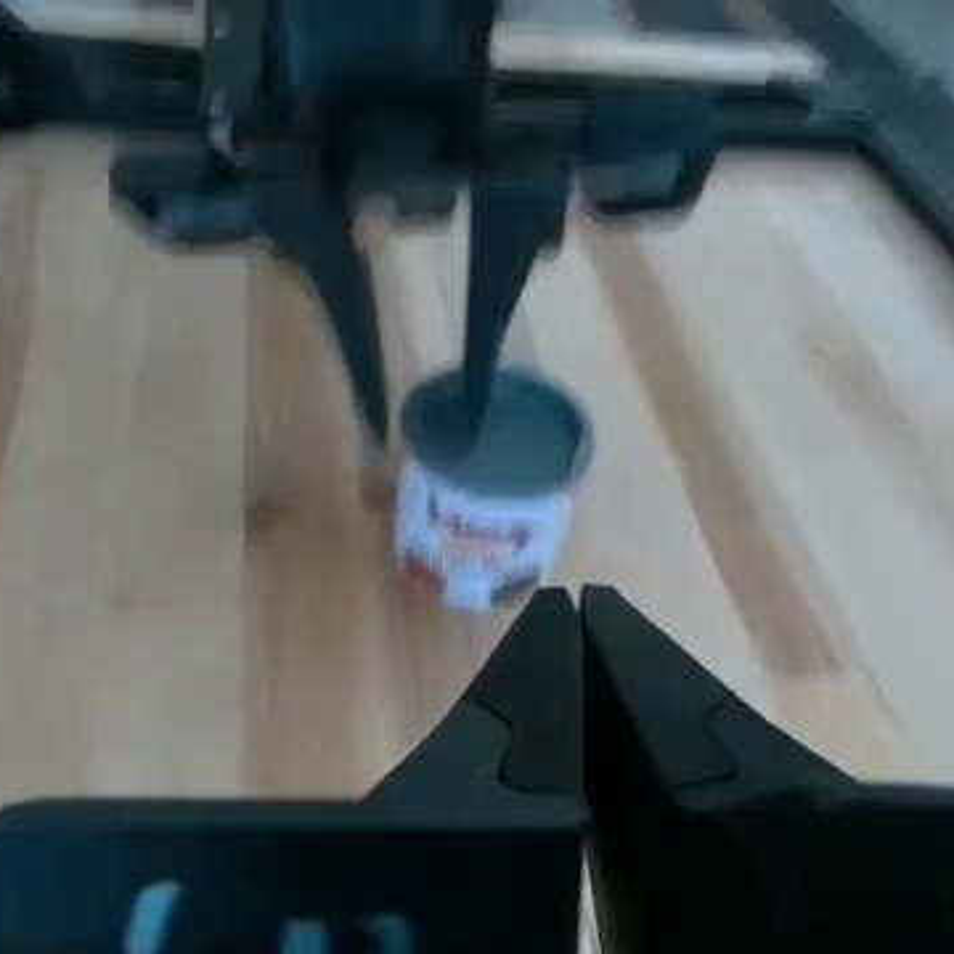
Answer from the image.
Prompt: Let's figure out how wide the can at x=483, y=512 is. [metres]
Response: 0.058

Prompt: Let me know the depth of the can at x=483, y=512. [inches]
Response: 10.6

